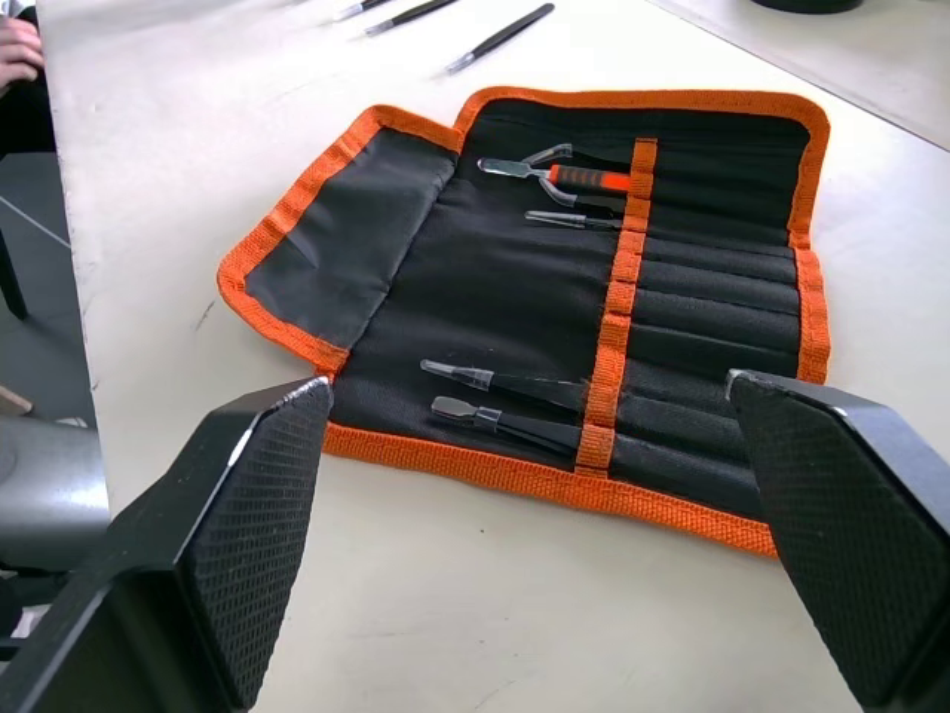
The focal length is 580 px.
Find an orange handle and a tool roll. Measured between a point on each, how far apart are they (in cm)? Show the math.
Orange handle: pixel (566, 177), depth: about 26.0 cm
Tool roll: pixel (401, 256), depth: about 22.6 cm
Difference in the image plane: about 8.1 cm
Depth difference = 26.0 - 22.6 = 3.4 cm
Straight-line distance = sqrt(difference in the image plane^2 + depth difference^2) = sqrt(8.1^2 + 3.4^2) = 8.8 cm
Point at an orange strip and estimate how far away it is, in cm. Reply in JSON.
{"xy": [595, 449], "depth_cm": 16.7}
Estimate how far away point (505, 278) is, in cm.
21.6
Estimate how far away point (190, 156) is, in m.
0.286
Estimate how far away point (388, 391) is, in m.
0.187
